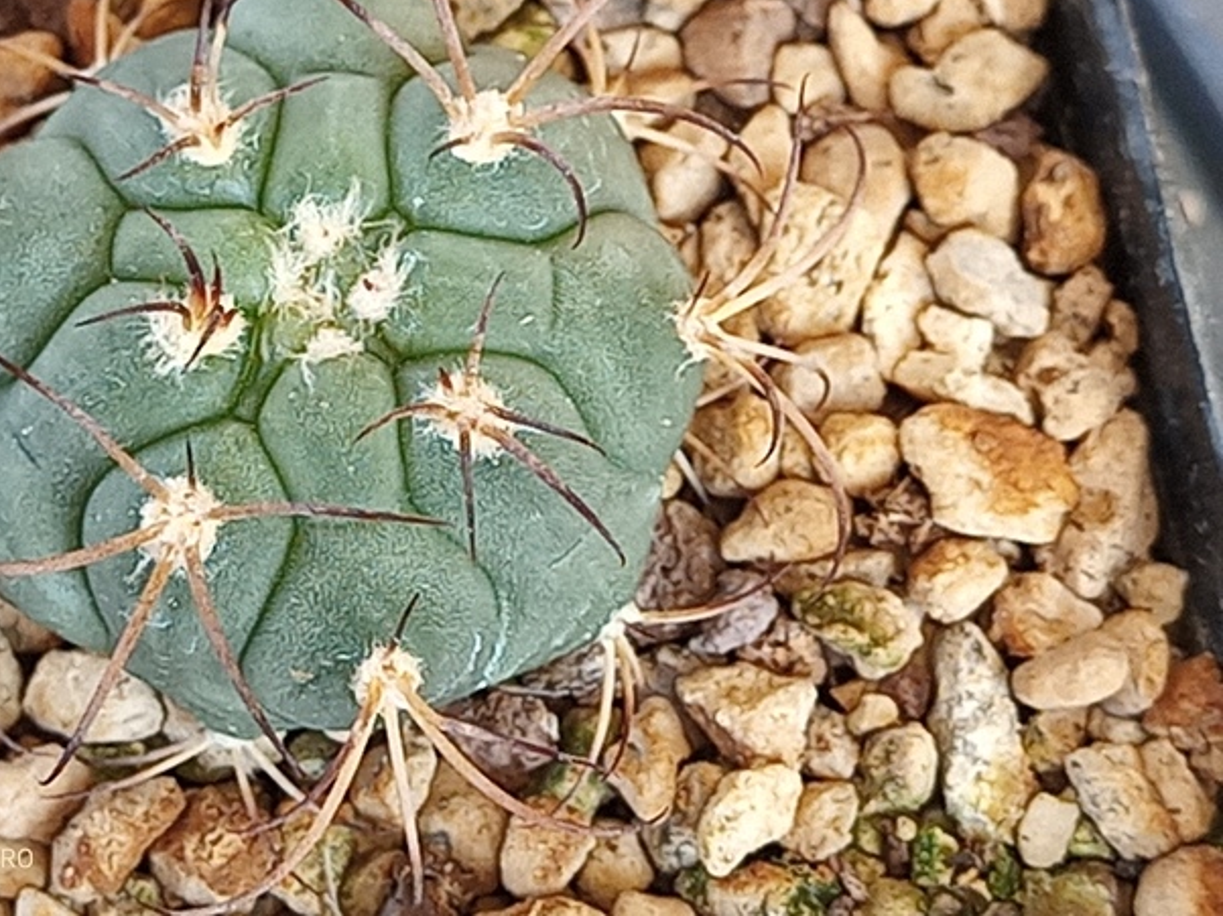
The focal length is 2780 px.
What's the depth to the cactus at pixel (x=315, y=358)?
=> The distance from the camera to the cactus at pixel (x=315, y=358) comes out to 14.3cm.
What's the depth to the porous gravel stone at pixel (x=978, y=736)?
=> The distance from the camera to the porous gravel stone at pixel (x=978, y=736) comes out to 17.0cm.
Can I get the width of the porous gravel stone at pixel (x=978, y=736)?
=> The true width of the porous gravel stone at pixel (x=978, y=736) is 0.5cm.
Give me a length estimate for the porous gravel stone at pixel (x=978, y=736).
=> The longest side of the porous gravel stone at pixel (x=978, y=736) is approximately 1.3cm.
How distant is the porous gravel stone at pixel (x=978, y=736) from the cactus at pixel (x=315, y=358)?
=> Going straight from the cactus at pixel (x=315, y=358) to the porous gravel stone at pixel (x=978, y=736) covers 5.4cm.
